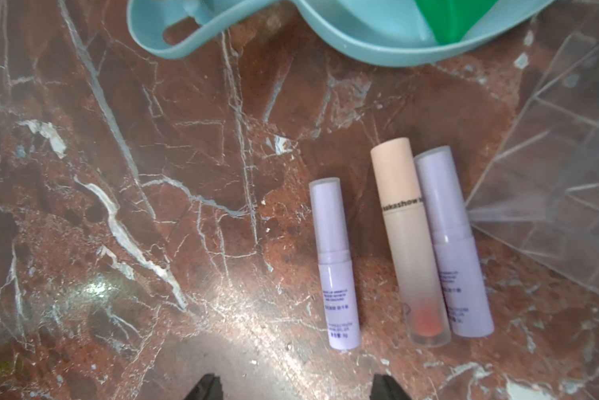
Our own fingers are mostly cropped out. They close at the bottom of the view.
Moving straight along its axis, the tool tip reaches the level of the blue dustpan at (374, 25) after 11 cm.
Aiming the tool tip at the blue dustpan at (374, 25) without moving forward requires 4 cm right and 11 cm up.
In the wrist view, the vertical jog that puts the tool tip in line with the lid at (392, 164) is 6 cm up.
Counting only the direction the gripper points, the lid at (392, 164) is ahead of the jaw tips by 6 cm.
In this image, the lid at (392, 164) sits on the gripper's right.
